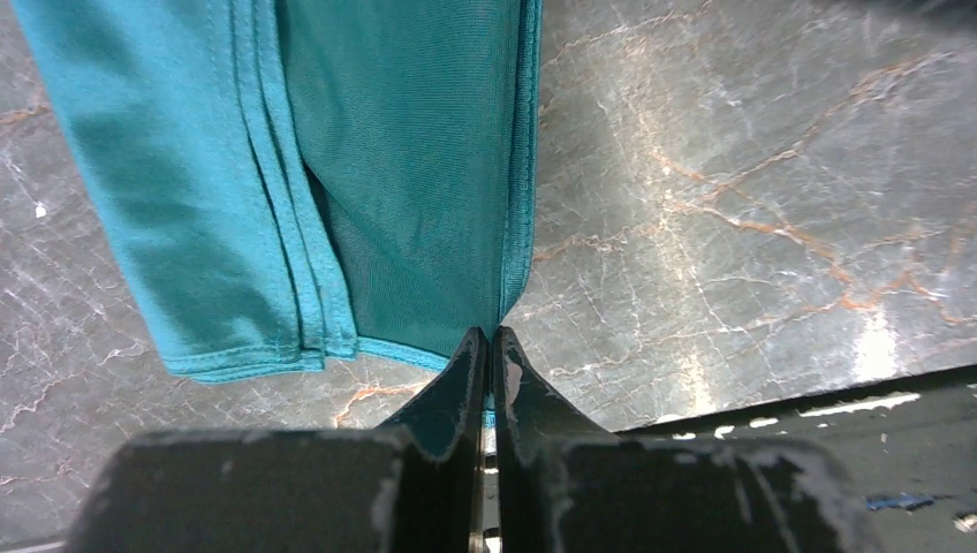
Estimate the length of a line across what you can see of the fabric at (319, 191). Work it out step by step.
Actual span ≈ 15.1 cm
Opposite edges: (89, 191), (531, 191)
Span in pixels = 531 - 89 = 442 px
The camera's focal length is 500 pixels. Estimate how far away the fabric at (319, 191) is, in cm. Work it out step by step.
Depth = focal length · actual span / span in pixels = 500 · 15.1 / 442 = 17.1 cm
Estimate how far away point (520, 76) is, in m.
0.15
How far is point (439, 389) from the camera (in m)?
0.10
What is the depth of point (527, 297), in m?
0.19
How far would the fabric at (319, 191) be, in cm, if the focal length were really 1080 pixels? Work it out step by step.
Depth = focal length · actual span / span in pixels = 1080 · 15.1 / 442 = 36.9 cm
